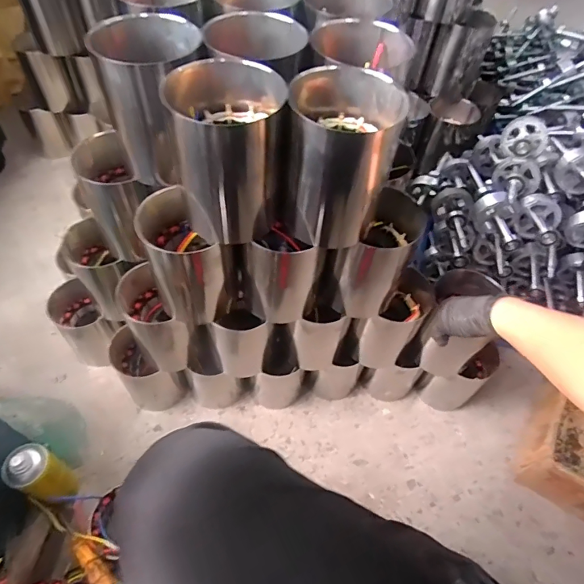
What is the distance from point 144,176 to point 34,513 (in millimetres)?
587

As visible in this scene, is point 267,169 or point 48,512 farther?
point 48,512

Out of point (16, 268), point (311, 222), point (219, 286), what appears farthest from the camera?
point (16, 268)

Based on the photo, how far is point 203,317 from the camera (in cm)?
65.9

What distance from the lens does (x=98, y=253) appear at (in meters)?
0.782

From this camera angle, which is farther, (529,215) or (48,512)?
(529,215)

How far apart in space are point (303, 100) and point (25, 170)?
3.692ft

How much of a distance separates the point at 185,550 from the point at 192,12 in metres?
0.607

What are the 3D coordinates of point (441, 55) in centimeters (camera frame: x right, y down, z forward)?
(34.5, -54.5, 99.7)

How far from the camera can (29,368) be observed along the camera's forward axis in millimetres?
901

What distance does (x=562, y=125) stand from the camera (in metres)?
1.105

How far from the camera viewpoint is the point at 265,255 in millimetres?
563

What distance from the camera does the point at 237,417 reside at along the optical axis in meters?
0.866

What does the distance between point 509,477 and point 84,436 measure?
839mm

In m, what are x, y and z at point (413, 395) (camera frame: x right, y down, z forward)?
(0.262, 0.224, 0.932)

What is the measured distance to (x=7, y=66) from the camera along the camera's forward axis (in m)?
1.328

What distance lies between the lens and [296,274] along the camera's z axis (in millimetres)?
600

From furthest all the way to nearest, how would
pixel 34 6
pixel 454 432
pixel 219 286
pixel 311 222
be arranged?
pixel 34 6
pixel 454 432
pixel 219 286
pixel 311 222

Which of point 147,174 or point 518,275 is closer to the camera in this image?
point 147,174

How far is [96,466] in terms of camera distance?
0.814 m

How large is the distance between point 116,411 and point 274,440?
0.320m

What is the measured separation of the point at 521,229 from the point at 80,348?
0.885 metres

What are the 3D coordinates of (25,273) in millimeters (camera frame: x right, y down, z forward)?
(-693, -48, 1126)
